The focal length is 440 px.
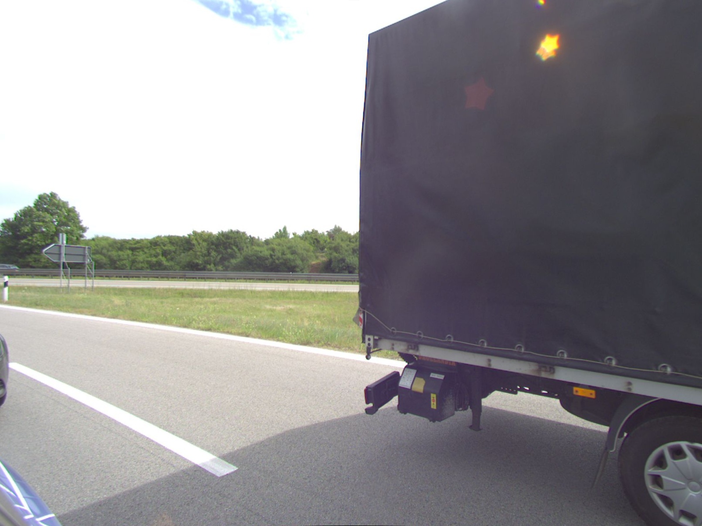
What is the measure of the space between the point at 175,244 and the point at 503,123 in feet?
227

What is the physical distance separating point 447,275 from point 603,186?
1023 millimetres

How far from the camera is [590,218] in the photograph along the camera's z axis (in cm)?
233

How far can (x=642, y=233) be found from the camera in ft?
7.23

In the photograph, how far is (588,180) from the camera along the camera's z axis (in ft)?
7.70

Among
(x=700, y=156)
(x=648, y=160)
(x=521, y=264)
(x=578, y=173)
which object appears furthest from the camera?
(x=521, y=264)

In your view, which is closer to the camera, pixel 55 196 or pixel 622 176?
pixel 622 176

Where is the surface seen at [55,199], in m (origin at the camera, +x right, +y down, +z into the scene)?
(-45.05, -9.48, 67.45)

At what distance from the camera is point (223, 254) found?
6199cm

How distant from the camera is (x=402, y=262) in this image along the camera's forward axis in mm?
3038

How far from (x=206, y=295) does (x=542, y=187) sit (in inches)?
1059

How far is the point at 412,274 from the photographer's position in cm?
309

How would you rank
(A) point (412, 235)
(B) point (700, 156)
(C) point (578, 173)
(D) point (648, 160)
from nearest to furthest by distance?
1. (B) point (700, 156)
2. (D) point (648, 160)
3. (C) point (578, 173)
4. (A) point (412, 235)

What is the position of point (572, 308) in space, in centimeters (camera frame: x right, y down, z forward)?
(120, 24, 235)

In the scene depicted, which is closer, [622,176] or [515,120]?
[622,176]

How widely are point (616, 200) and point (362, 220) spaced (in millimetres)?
1712

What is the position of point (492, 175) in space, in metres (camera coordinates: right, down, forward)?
(0.87, -0.53, 2.69)

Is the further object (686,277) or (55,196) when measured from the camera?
(55,196)

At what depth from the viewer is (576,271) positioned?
236 centimetres

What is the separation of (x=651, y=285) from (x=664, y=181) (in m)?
0.49

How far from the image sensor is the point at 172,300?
25173mm

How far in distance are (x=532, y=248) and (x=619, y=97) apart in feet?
2.80

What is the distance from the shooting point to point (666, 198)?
212 cm
